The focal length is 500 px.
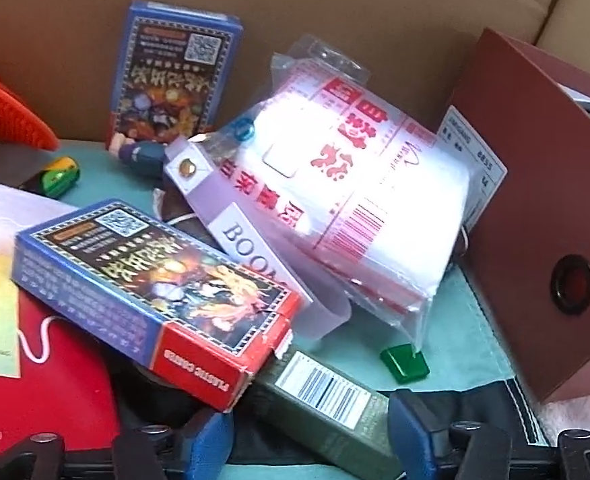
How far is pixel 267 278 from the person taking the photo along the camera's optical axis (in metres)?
0.187

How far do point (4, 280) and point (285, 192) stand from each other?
0.109m

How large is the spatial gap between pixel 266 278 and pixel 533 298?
0.422 feet

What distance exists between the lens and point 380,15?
0.268 meters

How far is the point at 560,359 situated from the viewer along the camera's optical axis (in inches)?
7.78

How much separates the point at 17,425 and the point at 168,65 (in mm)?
196

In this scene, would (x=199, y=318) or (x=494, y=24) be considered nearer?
(x=199, y=318)

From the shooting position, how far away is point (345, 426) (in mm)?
153

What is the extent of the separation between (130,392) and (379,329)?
0.114m

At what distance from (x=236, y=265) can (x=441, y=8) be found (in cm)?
20.1

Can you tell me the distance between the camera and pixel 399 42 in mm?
282

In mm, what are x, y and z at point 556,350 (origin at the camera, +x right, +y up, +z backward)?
(117, -48, -200)

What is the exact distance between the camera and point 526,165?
22.8cm

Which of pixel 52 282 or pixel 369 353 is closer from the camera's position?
pixel 52 282

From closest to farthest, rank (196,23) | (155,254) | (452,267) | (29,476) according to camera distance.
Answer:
1. (29,476)
2. (155,254)
3. (196,23)
4. (452,267)

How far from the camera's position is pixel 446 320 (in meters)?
0.232

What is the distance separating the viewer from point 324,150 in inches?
7.78

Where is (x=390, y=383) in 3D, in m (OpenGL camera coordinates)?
(0.040, -0.059, -0.200)

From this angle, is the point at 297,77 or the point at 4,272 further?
the point at 297,77

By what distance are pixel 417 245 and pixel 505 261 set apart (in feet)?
0.248

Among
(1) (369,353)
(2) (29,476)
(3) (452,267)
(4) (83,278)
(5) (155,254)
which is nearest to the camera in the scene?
(2) (29,476)

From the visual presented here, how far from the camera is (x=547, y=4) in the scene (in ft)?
0.900

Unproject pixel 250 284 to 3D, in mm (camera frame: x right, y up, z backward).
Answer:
(-16, -16, -180)
